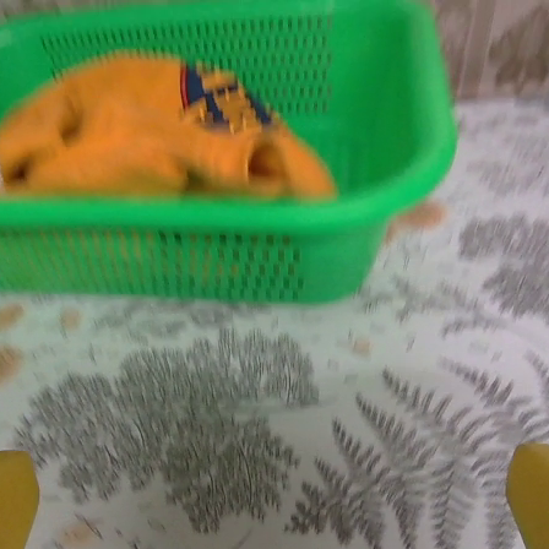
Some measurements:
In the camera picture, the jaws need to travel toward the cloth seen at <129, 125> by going up.
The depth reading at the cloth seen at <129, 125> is twenty-two centimetres.
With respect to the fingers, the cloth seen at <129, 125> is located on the left.
